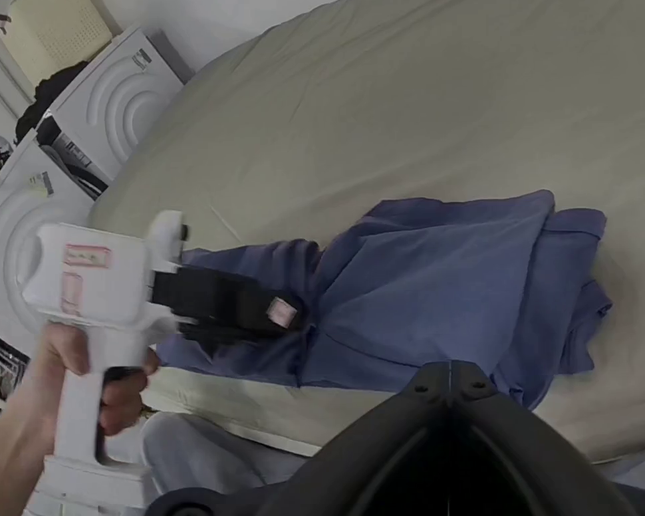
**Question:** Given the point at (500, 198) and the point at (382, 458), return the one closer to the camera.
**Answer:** The point at (382, 458).

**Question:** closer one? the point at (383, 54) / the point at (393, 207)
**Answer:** The point at (393, 207).

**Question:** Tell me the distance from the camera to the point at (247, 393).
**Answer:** 39.8cm.

